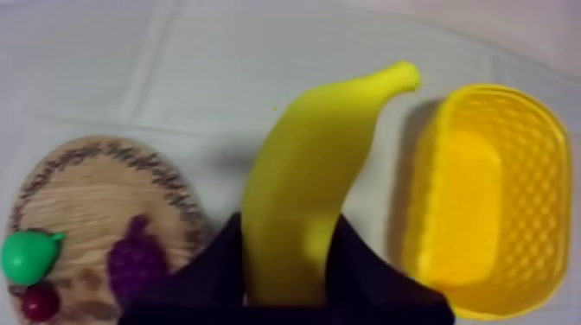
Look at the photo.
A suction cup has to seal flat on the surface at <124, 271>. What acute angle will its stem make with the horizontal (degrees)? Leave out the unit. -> 84
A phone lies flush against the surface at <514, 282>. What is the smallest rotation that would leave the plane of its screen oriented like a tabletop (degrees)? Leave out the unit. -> 81
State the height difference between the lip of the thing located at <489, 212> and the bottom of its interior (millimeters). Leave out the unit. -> 104
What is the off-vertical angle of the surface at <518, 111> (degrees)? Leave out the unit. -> 8
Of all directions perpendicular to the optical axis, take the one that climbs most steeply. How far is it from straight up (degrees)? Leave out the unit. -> 78
